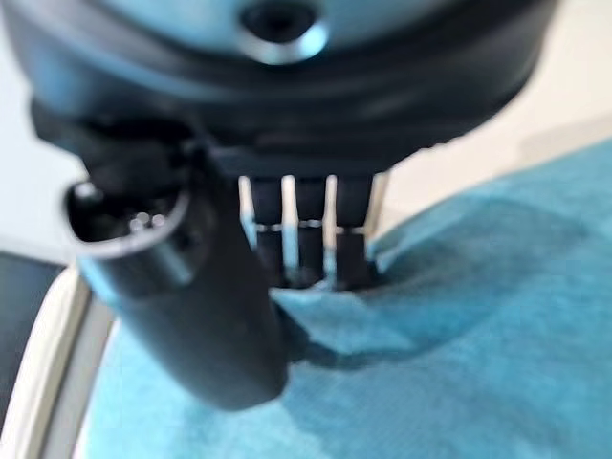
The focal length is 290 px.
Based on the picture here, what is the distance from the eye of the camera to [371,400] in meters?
0.104

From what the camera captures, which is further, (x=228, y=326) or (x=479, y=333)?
(x=479, y=333)

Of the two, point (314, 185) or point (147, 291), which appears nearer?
point (147, 291)

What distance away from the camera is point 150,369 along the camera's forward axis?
14.2 cm

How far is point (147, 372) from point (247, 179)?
11.0cm

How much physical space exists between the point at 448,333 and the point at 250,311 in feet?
0.264

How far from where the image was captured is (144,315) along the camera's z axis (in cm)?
6.4

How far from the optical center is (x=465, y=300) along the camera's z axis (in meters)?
0.114

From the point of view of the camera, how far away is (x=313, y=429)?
0.349 feet

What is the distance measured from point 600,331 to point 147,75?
0.154 meters

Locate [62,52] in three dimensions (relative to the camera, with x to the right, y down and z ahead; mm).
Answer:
(-36, -28, 43)

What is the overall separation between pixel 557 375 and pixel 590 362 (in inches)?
0.50

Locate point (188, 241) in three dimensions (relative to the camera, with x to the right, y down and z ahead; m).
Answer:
(-0.024, 0.000, 0.061)

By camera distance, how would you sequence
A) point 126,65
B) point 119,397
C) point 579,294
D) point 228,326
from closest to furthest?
point 126,65 → point 228,326 → point 579,294 → point 119,397

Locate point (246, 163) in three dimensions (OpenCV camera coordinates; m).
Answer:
(-0.013, -0.017, 0.065)

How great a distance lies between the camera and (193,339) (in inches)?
2.76

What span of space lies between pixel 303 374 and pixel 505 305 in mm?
83

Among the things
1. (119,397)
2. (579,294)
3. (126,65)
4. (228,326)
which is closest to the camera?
(126,65)

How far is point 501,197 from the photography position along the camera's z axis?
0.135 metres

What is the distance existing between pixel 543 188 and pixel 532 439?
0.102 meters

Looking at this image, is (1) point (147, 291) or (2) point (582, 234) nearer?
(1) point (147, 291)

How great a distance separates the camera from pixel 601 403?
95 mm

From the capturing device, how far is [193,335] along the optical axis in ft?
0.228
